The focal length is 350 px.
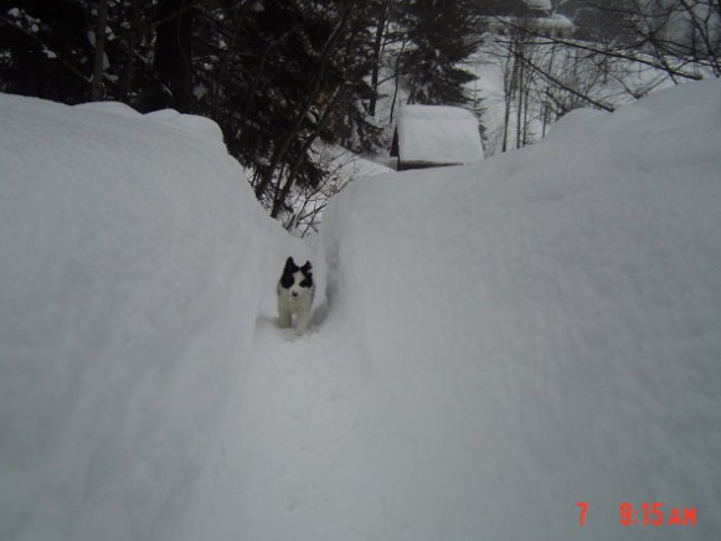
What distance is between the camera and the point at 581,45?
317cm

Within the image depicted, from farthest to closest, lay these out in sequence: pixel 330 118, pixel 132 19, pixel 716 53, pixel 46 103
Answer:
pixel 330 118, pixel 132 19, pixel 716 53, pixel 46 103

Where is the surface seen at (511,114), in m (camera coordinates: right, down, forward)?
(11.72, -12.04, 27.25)

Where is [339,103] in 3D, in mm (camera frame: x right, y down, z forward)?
(-545, -4227, 8849)

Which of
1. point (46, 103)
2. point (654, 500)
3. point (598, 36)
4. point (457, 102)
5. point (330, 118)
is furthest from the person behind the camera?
point (457, 102)

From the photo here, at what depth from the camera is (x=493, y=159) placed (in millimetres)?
2932

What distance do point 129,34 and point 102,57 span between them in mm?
505

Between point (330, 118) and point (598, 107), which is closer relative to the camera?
point (598, 107)

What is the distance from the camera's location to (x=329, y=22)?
7.32 meters

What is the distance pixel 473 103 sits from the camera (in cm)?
2237

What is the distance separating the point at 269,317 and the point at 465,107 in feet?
74.6

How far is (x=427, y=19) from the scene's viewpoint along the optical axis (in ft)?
29.2

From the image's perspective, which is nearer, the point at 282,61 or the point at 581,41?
the point at 581,41

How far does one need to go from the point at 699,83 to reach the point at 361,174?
1332 centimetres

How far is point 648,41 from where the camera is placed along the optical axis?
3236 millimetres

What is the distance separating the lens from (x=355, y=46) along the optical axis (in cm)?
758

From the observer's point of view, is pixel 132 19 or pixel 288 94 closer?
pixel 132 19

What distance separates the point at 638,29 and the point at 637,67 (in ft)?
2.11

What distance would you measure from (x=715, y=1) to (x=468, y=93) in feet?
69.8

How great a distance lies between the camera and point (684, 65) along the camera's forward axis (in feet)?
10.7

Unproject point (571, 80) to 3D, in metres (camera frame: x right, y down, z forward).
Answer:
(3.02, -2.72, 5.06)

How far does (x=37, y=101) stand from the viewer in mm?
2547

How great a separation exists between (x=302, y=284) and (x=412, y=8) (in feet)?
37.2
